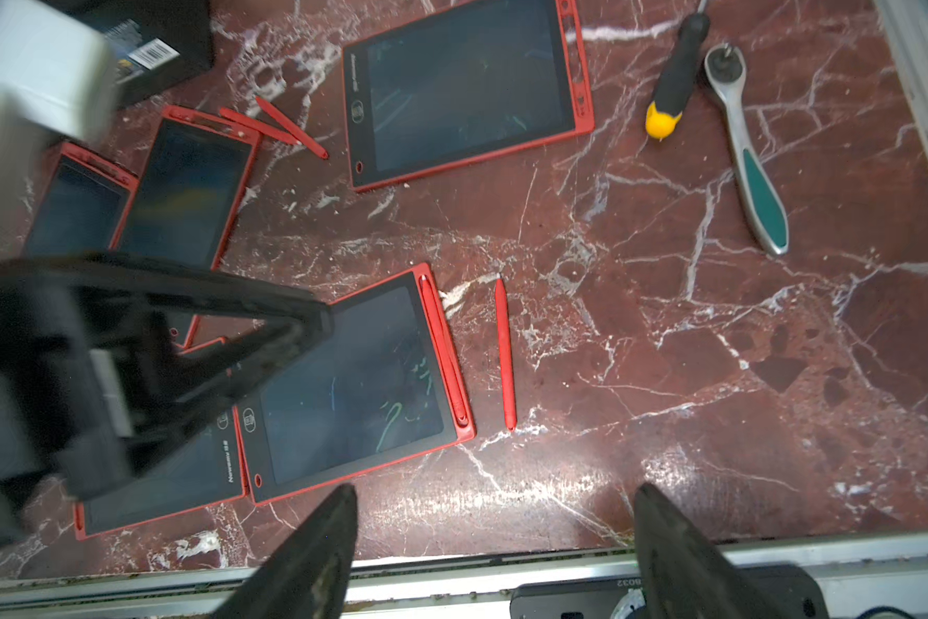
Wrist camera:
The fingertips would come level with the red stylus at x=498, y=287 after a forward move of 8.0 in.
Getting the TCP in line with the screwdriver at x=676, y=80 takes 5.2 in to the right and 4.2 in up.
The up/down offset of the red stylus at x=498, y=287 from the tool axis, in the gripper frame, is 1.3 in down.
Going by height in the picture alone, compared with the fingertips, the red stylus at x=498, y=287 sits higher.
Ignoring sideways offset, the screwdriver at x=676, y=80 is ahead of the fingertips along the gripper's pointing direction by 9.2 in.
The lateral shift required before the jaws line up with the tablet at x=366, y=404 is 4.4 in to the left.
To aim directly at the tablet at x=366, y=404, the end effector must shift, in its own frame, down.
